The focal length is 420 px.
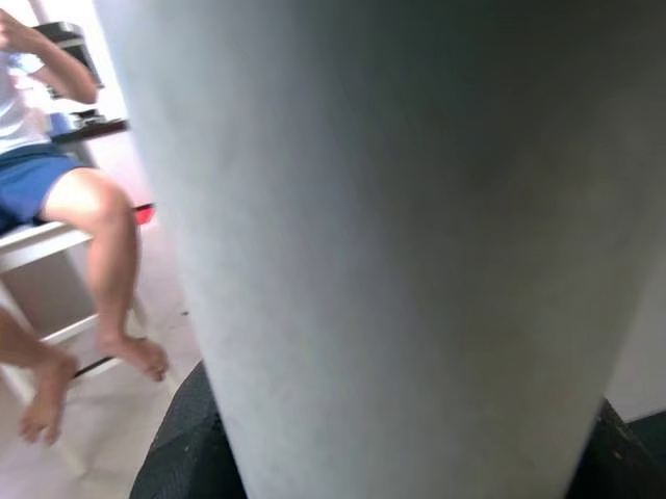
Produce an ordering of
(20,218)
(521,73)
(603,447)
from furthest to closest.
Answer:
(20,218) > (603,447) > (521,73)

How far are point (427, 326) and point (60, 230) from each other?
104.3 centimetres

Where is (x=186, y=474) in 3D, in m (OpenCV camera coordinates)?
(-0.021, 0.033, 0.060)

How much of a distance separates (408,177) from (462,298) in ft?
0.05

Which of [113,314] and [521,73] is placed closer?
[521,73]

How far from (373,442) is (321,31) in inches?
1.96

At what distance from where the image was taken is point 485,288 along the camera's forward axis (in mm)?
48

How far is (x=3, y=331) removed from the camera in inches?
34.92

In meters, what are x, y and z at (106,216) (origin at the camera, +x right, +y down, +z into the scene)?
(-0.478, -0.060, 0.884)

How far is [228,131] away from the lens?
0.153 ft

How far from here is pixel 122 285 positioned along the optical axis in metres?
0.93

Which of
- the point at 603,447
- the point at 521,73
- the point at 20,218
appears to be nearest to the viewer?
the point at 521,73

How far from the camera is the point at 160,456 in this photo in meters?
0.06

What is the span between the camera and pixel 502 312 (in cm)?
4.9

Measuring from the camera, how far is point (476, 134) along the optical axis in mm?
42

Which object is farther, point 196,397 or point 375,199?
point 196,397

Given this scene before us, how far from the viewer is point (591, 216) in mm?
46

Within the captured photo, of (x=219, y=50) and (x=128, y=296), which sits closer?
(x=219, y=50)

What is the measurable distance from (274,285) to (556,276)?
0.03m

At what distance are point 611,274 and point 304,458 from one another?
0.05 m

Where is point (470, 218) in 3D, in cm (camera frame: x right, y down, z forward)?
(1.5, -0.3, 4.4)

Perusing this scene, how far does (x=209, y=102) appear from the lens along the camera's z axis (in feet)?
0.15

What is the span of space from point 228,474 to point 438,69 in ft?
0.21
